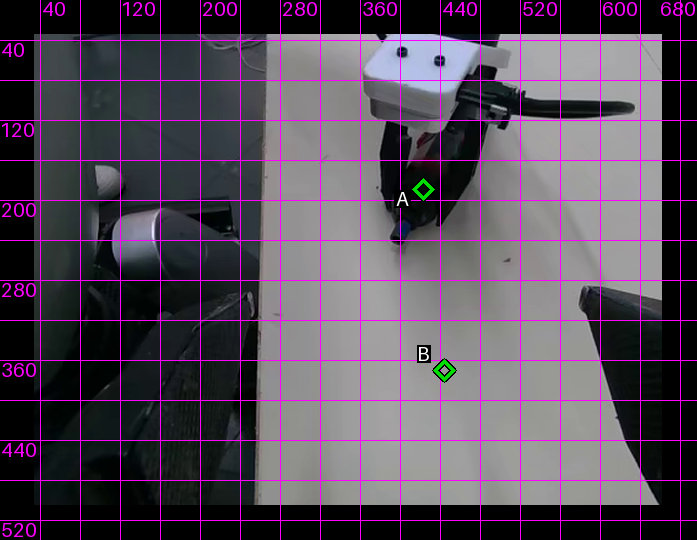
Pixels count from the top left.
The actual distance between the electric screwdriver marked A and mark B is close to one hundred thirteen millimetres.
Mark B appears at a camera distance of two hundred seventy-four millimetres.
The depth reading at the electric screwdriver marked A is three hundred three millimetres.
